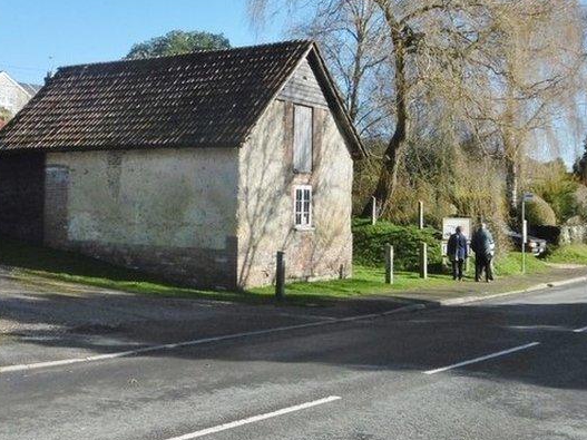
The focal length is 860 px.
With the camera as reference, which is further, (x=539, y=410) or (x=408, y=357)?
(x=408, y=357)

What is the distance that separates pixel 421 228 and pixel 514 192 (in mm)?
8624

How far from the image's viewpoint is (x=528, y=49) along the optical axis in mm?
31102

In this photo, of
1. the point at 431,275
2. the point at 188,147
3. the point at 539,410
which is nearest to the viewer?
the point at 539,410

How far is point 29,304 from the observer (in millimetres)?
16408

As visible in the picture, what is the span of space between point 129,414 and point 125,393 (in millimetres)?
1068

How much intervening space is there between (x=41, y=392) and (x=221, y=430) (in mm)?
2660

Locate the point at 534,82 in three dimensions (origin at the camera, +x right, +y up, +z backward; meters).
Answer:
(9.25, 5.30, -34.14)

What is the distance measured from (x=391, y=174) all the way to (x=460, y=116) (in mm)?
3486

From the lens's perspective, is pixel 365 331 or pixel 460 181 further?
pixel 460 181

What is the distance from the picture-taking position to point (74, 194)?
24.8 meters

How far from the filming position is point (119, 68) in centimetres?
2746

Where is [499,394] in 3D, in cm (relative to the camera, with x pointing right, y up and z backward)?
(227, -194, -982)

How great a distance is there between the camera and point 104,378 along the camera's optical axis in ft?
33.9

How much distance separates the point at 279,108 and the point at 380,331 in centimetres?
976

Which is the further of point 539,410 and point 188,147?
point 188,147

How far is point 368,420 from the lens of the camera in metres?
8.38

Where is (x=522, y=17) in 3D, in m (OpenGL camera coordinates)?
(7.44, 6.60, -28.71)

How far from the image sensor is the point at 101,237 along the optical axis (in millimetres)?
24341

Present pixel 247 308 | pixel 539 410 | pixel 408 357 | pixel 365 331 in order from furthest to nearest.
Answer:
1. pixel 247 308
2. pixel 365 331
3. pixel 408 357
4. pixel 539 410

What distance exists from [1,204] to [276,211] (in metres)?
9.31

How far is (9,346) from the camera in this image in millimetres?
12197

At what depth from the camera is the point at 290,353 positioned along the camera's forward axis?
12.7m
